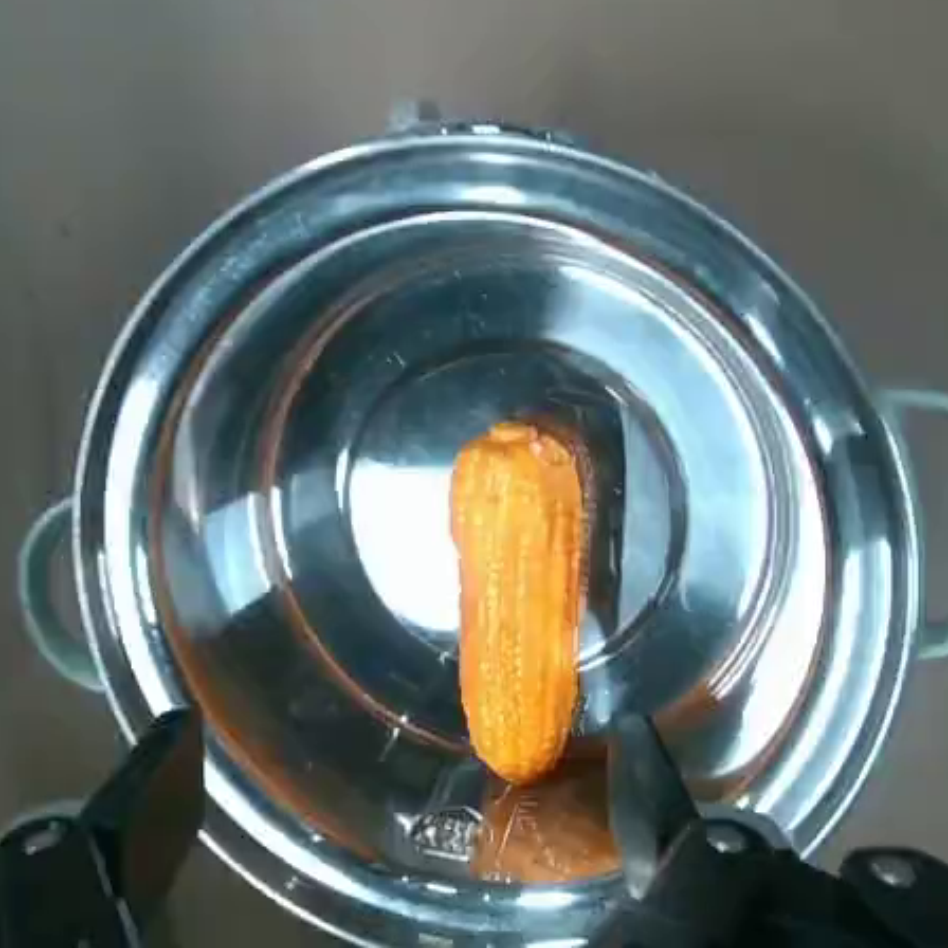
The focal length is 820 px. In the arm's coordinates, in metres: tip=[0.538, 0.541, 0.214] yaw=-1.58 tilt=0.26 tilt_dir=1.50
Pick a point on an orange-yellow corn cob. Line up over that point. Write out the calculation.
Orange-yellow corn cob: at (521, 599)
Going straight down, the gripper lands at: (524, 572)
Error right in the picture ≈ -0.002 m
Error up in the picture ≈ -0.009 m
Picture right, in the arm's axes = (cos(yaw), sin(yaw)) = (cos(-1.58), sin(-1.58)) = (-0.009, -1.000)
Picture up, in the arm's axes = (-sin(yaw), cos(yaw)) = (1.000, -0.009)
Move = error right × picture right + error up × picture up = -0.002 × (-0.009, -1.000) + (-0.009) × (1.000, -0.009) = (-0.009, 0.002) m
Target = tip + move = (0.538, 0.541) + (-0.009, 0.002) = (0.529, 0.543) m
Distance to move = √((-0.009)² + 0.002²) = 0.009 m
Lined up to begin with (within 0.02 m)? 0.009 < 0.02, so yes
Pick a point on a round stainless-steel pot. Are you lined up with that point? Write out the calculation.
Round stainless-steel pot: at (115, 487)
Going straight down, the gripper lands at: (524, 572)
Error right in the picture ≈ -0.120 m
Error up in the picture ≈ 0.032 m
Picture right, in the arm's axes = (cos(yaw), sin(yaw)) = (cos(-1.58), sin(-1.58)) = (-0.009, -1.000)
Picture up, in the arm's axes = (-sin(yaw), cos(yaw)) = (1.000, -0.009)
Move = error right × picture right + error up × picture up = -0.120 × (-0.009, -1.000) + 0.032 × (1.000, -0.009) = (0.033, 0.120) m
Target = tip + move = (0.538, 0.541) + (0.033, 0.120) = (0.571, 0.661) m
Distance to move = √(0.033² + 0.120²) = 0.124 m
Lined up (within 0.02 m)? 0.124 ≥ 0.02, so no
